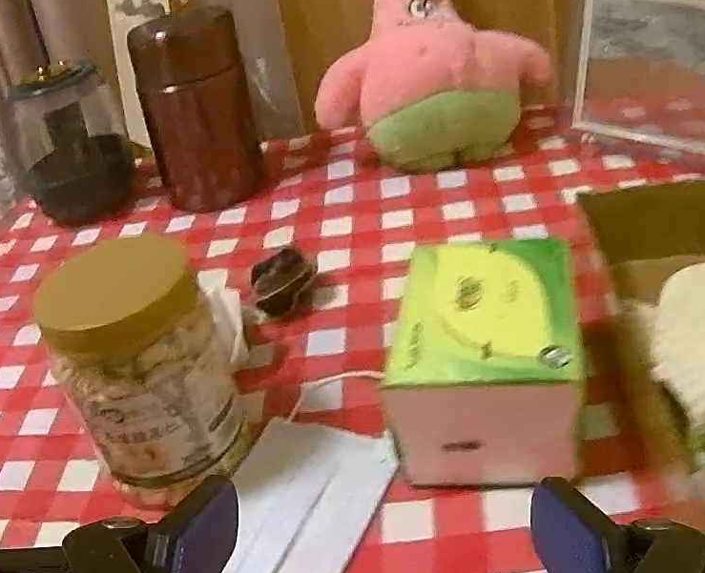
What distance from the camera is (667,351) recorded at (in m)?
0.347

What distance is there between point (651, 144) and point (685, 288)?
32.0cm

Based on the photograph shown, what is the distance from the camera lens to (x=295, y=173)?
0.761 metres

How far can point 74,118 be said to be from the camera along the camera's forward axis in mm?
722

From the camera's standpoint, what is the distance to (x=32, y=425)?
0.495m

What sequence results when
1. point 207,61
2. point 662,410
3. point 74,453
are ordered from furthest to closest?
point 207,61 → point 74,453 → point 662,410

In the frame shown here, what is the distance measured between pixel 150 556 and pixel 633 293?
1.494 ft

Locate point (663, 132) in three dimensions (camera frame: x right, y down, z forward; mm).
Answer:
(299, -152, 633)

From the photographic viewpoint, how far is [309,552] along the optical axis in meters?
0.364

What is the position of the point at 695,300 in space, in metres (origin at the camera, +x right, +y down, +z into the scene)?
(0.188, 0.007, 0.360)

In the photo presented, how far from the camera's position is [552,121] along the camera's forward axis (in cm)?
75.9

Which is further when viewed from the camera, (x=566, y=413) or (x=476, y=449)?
(x=476, y=449)

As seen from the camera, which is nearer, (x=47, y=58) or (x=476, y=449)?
(x=476, y=449)

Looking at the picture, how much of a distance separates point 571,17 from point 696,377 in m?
0.469

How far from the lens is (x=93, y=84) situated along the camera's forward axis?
0.710 m

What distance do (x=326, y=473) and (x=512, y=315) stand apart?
145 mm

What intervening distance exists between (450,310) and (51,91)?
20.68 inches

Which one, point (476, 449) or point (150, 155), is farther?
point (150, 155)

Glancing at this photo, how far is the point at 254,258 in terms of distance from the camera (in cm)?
63.8

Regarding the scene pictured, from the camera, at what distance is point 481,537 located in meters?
0.353

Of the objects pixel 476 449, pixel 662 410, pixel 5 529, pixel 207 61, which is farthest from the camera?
pixel 207 61

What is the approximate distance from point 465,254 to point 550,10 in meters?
0.459

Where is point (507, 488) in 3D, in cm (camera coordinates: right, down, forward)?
(8.5, 11.1, 37.6)
